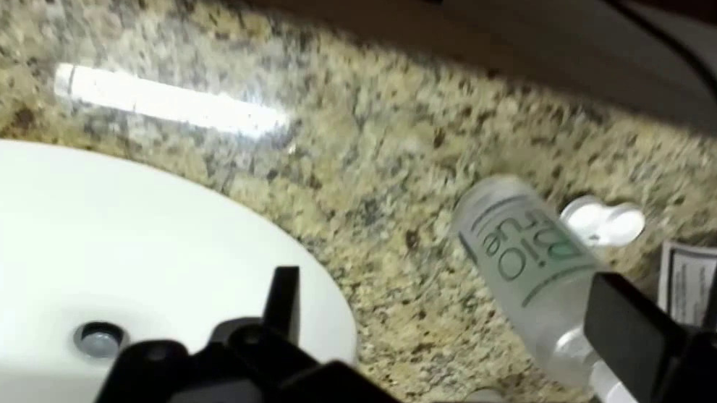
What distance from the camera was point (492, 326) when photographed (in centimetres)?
41.9

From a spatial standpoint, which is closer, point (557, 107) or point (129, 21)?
point (129, 21)

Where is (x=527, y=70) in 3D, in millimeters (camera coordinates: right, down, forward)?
(103, -80, 332)

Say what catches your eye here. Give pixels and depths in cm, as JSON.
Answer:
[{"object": "sink", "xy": [33, 254], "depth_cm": 38.5}]

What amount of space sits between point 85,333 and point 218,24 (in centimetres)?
40.1

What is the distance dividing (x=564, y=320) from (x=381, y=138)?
14.6 centimetres

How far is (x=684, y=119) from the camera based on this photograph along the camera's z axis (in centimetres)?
37.2

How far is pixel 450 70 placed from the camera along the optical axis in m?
0.31

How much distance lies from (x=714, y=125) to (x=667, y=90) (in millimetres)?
66

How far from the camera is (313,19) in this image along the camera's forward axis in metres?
0.29

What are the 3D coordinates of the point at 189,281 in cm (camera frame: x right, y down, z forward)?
(-13.4, 6.3, 41.7)

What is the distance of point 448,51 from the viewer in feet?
1.04

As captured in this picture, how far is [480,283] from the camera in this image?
394 millimetres

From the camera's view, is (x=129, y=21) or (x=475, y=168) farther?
(x=475, y=168)

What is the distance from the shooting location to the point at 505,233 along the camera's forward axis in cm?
30.2

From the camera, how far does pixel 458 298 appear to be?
39.7 centimetres

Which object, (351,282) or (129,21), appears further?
(351,282)

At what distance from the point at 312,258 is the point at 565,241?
0.523 feet
